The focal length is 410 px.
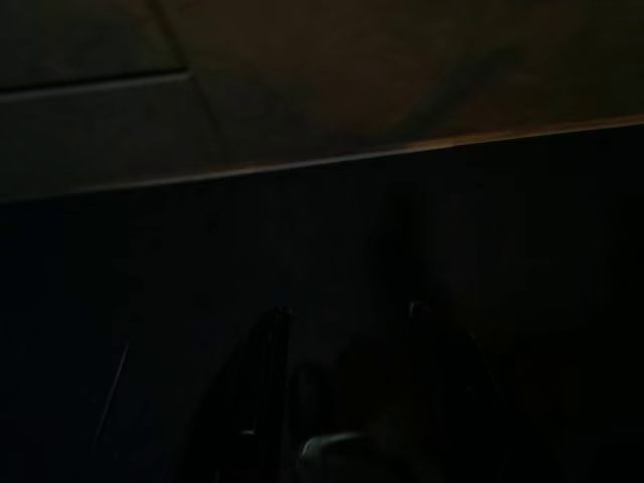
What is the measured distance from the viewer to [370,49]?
1.232ft

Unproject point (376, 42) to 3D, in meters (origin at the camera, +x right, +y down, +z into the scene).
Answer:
(0.045, -0.178, 0.367)

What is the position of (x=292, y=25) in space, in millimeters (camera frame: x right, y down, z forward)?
(-28, -174, 330)

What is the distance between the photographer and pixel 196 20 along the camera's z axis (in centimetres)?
30.9

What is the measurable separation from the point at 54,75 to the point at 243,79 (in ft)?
0.531

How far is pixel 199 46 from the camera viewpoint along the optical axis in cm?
34.0

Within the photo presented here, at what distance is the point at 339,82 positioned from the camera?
1.391ft

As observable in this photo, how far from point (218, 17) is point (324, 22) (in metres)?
0.083

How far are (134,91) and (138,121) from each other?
0.066 meters

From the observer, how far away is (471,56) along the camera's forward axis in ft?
1.341

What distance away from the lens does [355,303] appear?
724 mm

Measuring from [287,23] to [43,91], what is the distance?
0.236m

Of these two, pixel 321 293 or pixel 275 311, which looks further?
pixel 321 293

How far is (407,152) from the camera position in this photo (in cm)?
72.5

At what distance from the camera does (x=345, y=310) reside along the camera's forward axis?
2.373 ft

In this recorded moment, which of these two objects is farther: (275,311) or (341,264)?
(341,264)

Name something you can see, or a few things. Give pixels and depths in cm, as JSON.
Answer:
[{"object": "cabinet", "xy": [301, 81], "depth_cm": 41.2}]

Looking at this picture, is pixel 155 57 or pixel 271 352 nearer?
pixel 271 352
